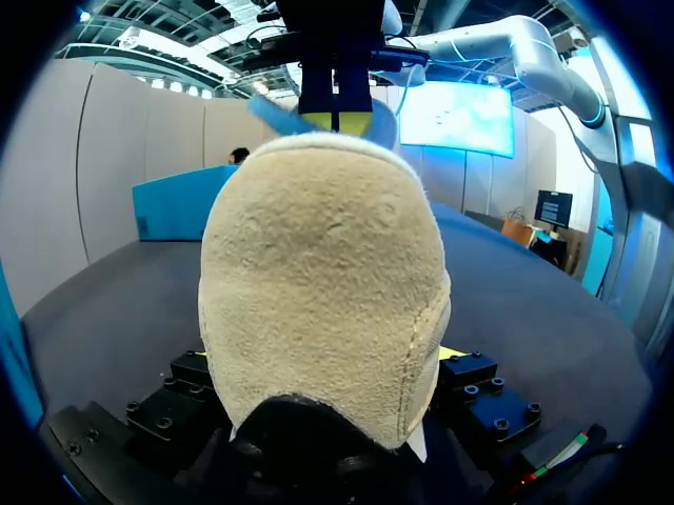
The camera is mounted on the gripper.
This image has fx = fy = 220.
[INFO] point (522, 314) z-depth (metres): 0.169
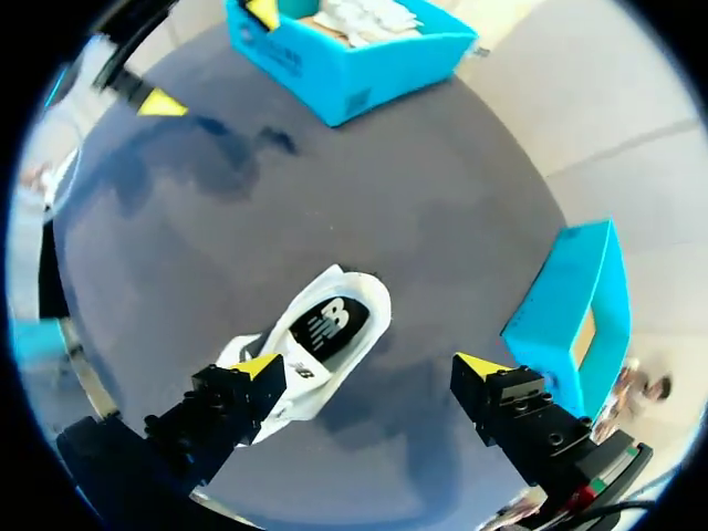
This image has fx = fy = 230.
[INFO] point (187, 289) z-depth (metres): 0.237
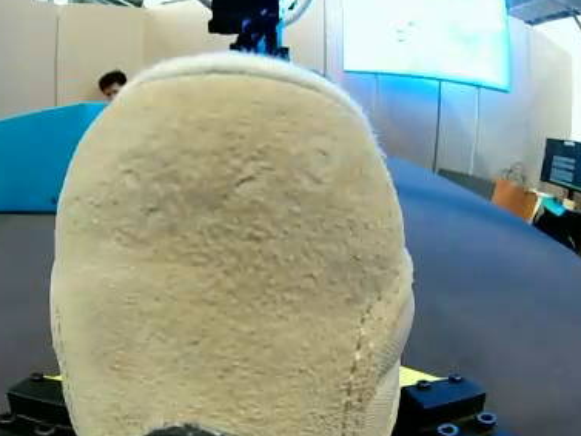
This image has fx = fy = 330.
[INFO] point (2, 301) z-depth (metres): 0.159
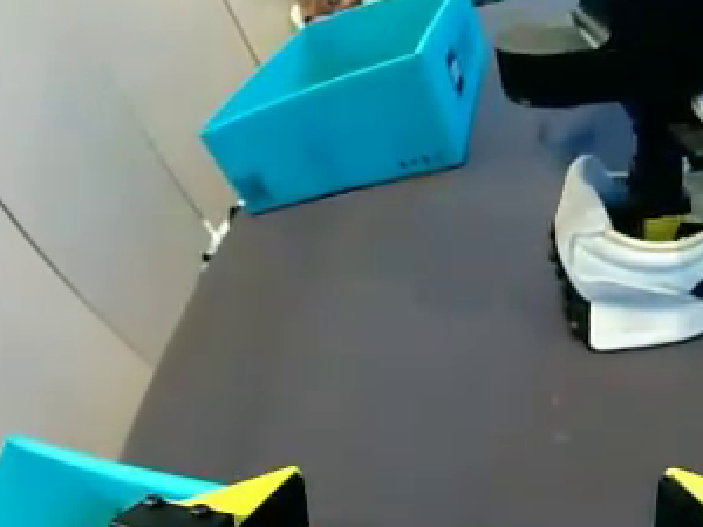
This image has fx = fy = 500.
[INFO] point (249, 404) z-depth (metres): 0.423
